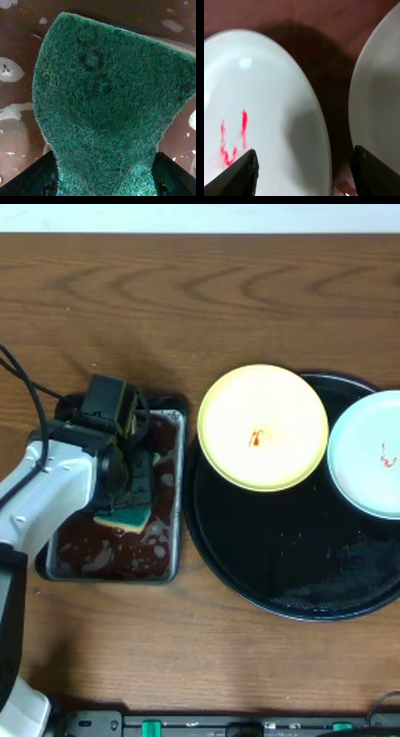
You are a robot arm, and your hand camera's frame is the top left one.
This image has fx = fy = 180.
The green sponge at (110,98) lies at roughly 7.2 cm from the camera.
The sideways correction needed to align the end effector with the green sponge at (110,98) is 0.3 cm right.
In the gripper frame, the green sponge at (110,98)'s up/down displacement from the approach line is 4.0 cm up.
